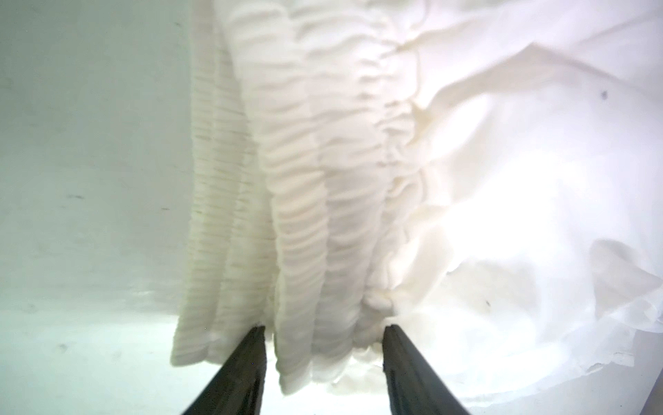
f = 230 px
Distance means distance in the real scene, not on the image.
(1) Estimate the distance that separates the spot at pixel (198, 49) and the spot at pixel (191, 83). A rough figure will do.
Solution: 1 cm
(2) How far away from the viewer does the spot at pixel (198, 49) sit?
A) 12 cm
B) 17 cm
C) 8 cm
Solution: C)
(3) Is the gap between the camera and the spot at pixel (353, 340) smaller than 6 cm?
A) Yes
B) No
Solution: B)
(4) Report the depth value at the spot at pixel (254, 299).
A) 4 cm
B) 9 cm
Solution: B)
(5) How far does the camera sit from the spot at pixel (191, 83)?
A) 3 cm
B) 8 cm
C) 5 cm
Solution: B)
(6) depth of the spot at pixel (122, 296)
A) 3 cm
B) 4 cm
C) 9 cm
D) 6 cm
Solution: C)
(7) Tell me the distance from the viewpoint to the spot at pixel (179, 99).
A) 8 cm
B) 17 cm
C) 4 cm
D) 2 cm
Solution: A)
